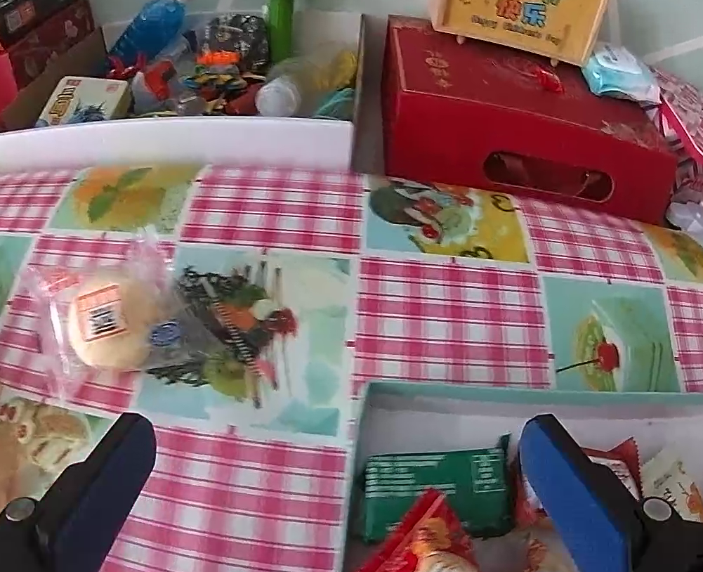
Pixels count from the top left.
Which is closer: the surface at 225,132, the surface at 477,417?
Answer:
surface at 477,417
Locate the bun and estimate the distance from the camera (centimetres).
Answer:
109,321, 20.0 centimetres
